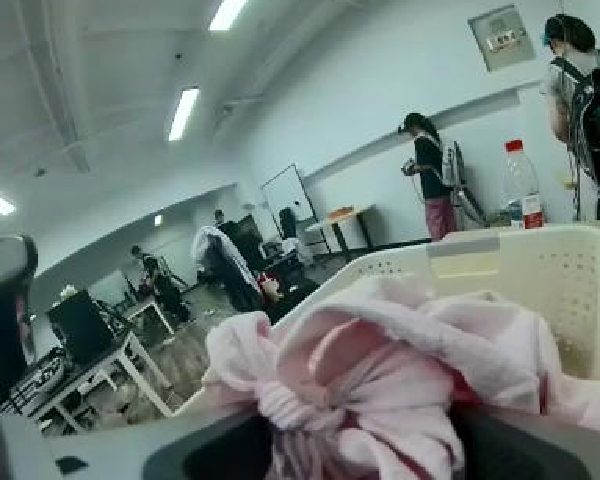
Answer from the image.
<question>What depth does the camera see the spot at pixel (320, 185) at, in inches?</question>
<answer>about 158.4 inches</answer>
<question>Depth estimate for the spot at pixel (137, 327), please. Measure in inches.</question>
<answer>about 170.8 inches</answer>
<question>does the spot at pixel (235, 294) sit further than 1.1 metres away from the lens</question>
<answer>yes</answer>
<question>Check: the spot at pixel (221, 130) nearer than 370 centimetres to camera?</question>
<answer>no</answer>
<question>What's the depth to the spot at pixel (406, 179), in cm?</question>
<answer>about 283.9 centimetres</answer>
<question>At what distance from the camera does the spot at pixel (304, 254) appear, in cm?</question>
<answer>about 409.8 centimetres</answer>
